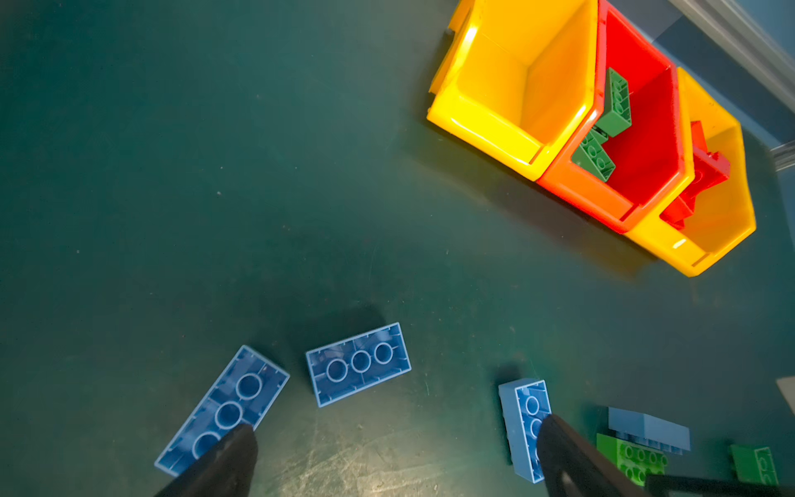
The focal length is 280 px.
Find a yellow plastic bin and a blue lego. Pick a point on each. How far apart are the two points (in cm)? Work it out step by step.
Yellow plastic bin: pixel (514, 80), depth ≈ 31.9 cm
Blue lego: pixel (357, 363), depth ≈ 18.2 cm
Offset in the image plane ≈ 30.8 cm
Depth offset = 31.9 - 18.2 = 13.7 cm
Distance = √(offset in the image plane² + depth offset²) = √(30.8² + 13.7²) = 33.7 cm
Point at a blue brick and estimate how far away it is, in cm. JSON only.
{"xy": [523, 394], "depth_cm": 22.4}
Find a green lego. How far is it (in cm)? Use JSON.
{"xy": [639, 461], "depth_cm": 24.5}
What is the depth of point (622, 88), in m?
0.312
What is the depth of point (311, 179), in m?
0.213
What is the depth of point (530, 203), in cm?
29.1
